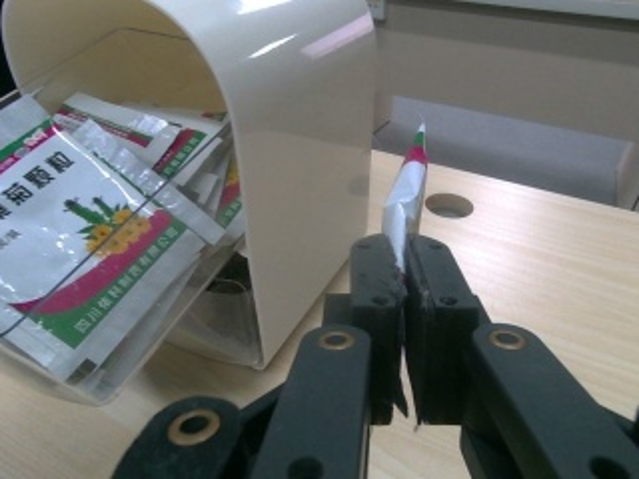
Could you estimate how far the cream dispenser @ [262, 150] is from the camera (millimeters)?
190mm
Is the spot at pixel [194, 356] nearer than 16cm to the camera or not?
no
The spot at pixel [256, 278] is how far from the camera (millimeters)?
217mm
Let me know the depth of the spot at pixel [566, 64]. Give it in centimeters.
125.5cm
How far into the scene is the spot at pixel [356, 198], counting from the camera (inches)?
12.6in
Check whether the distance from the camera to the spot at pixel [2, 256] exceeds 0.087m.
yes
